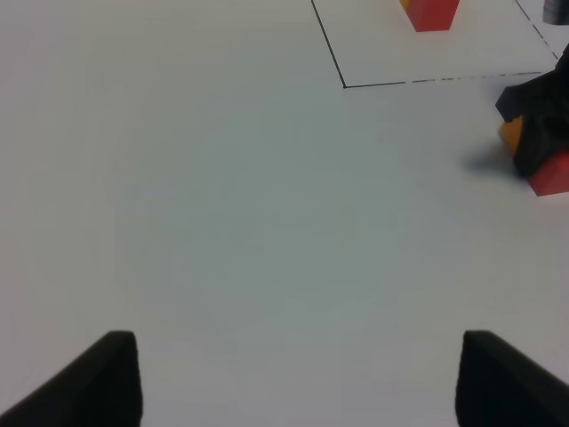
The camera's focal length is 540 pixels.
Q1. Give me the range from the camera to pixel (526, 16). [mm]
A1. 600 millimeters

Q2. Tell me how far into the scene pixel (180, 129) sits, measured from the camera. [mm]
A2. 463 millimeters

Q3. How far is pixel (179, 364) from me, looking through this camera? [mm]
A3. 334 millimeters

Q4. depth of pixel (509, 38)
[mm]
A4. 573 millimeters

